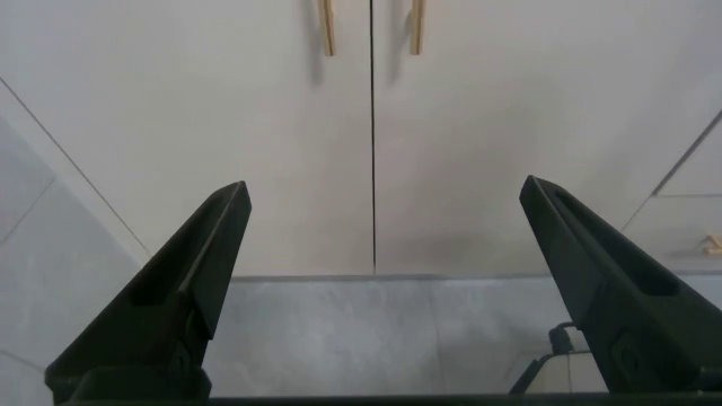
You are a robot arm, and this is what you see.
The estimated depth of the point at 472,389 from the camera is 69.3 centimetres.
Comparing how far the point at 68,317 and the point at 26,108 are from the camera, the farther is the point at 68,317.
Between the point at 709,157 and the point at 28,90, the greater distance from the camera belongs to the point at 709,157.
In camera coordinates, the point at 325,132 has a depth of 44.7 centimetres.
